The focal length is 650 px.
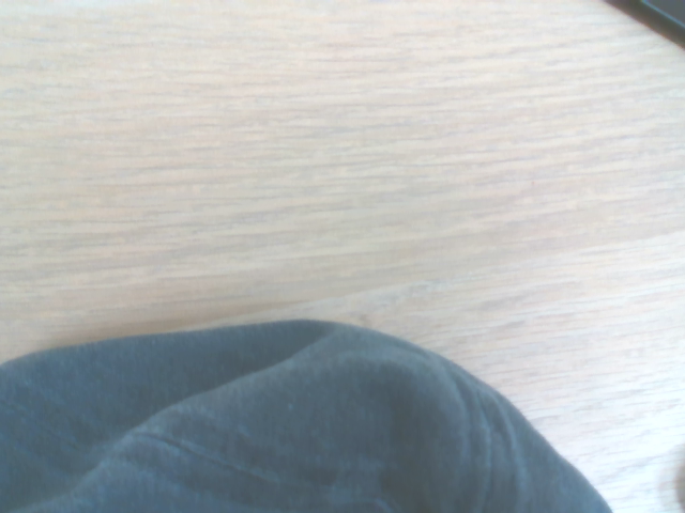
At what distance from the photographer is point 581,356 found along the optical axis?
0.234 metres

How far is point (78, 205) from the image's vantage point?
0.212 m

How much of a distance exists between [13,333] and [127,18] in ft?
0.358

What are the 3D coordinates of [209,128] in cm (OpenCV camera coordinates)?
(-4.5, -4.1, 22.0)

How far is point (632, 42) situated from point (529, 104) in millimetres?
49

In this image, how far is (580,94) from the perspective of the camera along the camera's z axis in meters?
0.243

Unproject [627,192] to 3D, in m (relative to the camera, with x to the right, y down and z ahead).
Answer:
(0.105, -0.021, 0.242)

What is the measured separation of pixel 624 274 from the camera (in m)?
0.239

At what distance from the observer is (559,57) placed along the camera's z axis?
24.2cm

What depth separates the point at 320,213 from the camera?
22.4 cm

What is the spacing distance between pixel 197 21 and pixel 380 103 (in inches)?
2.68

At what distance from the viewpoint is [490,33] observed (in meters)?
0.238

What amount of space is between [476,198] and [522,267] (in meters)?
0.030

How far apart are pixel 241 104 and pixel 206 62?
1.8 centimetres

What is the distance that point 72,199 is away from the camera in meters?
0.212

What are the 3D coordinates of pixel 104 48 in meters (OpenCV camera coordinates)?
(-0.079, -0.067, 0.217)

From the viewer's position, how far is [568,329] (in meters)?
0.234

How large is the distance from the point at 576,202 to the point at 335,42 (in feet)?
0.343
